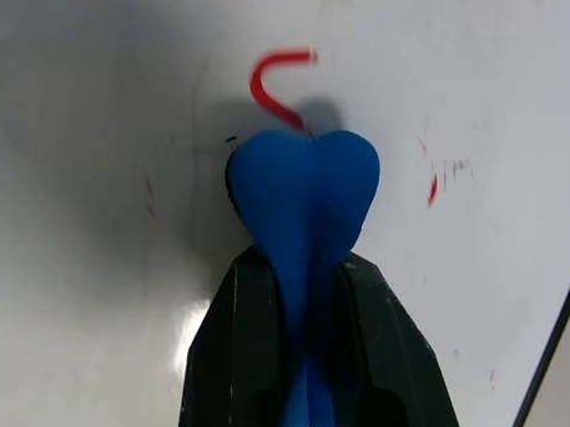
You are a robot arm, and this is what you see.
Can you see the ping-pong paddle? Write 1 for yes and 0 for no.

0

